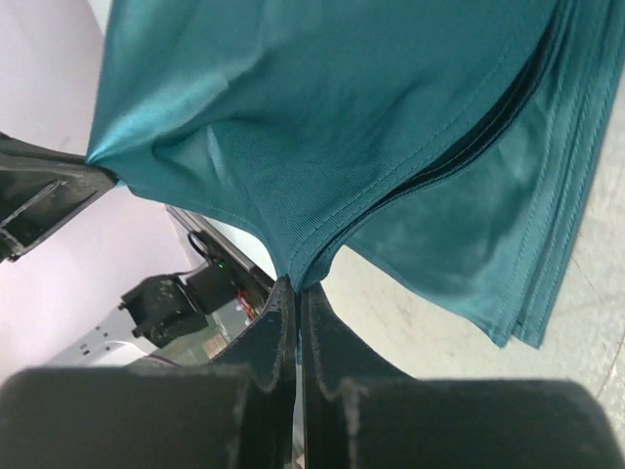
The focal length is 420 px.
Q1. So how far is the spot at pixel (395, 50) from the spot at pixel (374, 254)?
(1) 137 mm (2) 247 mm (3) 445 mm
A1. 1

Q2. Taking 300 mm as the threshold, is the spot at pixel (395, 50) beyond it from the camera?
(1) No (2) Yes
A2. 1

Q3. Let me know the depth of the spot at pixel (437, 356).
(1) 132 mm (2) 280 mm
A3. 2

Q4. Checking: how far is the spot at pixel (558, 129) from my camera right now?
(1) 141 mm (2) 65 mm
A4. 1

